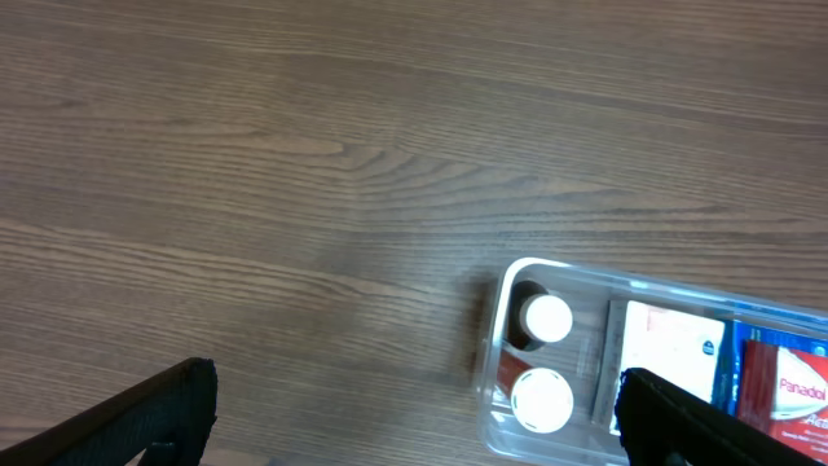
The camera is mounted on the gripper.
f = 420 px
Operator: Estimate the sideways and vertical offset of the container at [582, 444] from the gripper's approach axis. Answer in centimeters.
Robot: right by 13.8 cm, down by 23.5 cm
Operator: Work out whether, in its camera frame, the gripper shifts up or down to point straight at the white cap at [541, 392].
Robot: down
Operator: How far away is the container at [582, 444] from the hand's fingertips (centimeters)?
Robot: approximately 31.8 cm
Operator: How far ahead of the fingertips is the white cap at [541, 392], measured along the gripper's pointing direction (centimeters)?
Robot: approximately 9.8 cm
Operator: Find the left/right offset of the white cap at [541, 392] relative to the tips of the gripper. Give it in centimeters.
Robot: right by 7.0 cm
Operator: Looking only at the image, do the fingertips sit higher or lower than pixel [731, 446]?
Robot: higher
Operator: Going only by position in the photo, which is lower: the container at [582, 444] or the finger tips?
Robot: the container at [582, 444]
